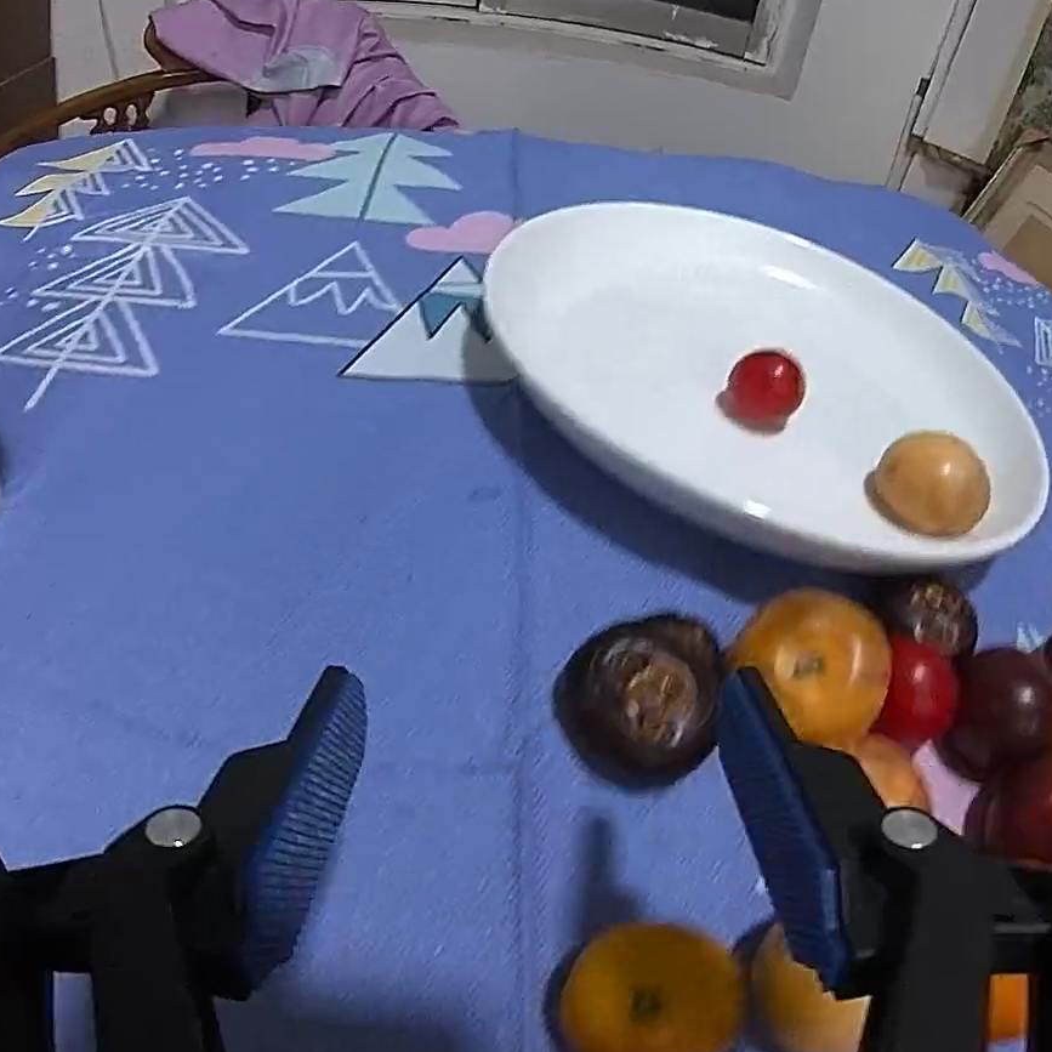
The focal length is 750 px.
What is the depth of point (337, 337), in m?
0.299
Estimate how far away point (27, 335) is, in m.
0.270
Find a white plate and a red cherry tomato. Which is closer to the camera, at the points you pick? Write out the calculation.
White plate: pixel (621, 310), depth ≈ 33.9 cm
Red cherry tomato: pixel (763, 386), depth ≈ 27.7 cm
Compare the depths: 27.7 < 33.9
Closer: red cherry tomato
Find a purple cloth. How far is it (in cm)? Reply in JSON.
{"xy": [318, 57], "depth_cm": 84.5}
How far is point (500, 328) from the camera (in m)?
0.256
